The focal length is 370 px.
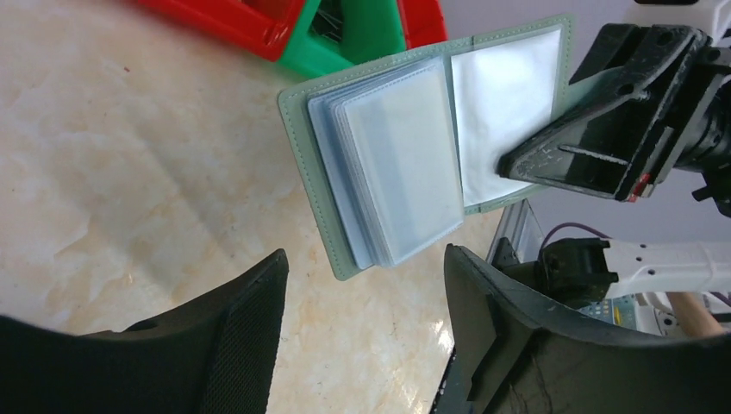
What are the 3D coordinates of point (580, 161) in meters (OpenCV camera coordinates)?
(0.130, -0.028, 0.230)

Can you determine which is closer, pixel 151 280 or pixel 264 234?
pixel 151 280

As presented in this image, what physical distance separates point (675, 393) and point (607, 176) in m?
0.227

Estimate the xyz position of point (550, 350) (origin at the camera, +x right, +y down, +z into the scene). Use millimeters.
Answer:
(32, 25, 66)

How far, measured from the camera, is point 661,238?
73.4cm

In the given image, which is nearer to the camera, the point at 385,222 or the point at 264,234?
the point at 385,222

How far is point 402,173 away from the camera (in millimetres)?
186

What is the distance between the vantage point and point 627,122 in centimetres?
22.3

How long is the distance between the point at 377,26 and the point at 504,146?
243 mm

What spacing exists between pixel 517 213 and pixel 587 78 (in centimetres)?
55.5

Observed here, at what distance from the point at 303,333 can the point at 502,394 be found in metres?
0.222

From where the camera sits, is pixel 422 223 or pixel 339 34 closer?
pixel 422 223

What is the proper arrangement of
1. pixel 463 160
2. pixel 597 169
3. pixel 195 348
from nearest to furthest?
pixel 195 348, pixel 463 160, pixel 597 169

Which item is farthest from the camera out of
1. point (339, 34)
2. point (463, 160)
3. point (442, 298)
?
point (442, 298)

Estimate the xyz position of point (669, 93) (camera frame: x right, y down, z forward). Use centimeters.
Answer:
(17.1, -6.5, 21.1)

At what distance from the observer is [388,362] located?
34.9 centimetres

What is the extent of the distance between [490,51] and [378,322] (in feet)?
0.844

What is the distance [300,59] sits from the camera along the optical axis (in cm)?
31.0

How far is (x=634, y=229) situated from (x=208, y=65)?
825 millimetres

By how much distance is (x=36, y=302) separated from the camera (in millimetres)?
174

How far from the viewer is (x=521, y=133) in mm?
213

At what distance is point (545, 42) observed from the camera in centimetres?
19.2

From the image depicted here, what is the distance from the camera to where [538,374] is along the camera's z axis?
0.230 ft
